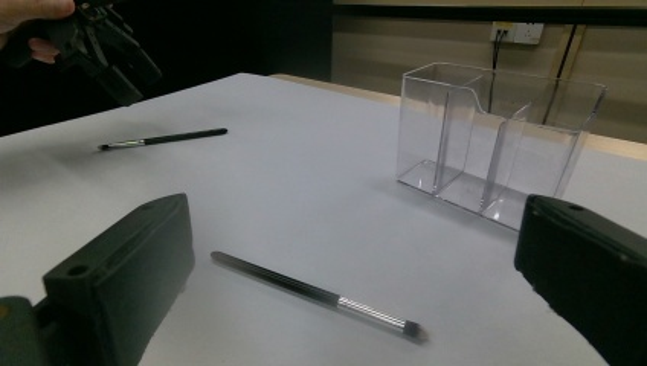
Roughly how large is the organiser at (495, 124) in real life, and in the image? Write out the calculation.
Real size ≈ 12.8 cm
Edges: (398, 134), (575, 159)
Size in the image = √((575 − 398)² + (159 − 134)²) = 179 px
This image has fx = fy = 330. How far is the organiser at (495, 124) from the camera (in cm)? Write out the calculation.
Distance = focal length × real size / size in the image = 330 × 12.8 / 179 = 23.6 cm
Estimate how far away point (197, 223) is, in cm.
27.8
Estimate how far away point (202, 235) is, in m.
0.264
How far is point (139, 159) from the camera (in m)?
0.383
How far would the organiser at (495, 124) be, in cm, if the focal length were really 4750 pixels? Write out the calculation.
Distance = focal length × real size / size in the image = 4750 × 12.8 / 179 = 339.7 cm
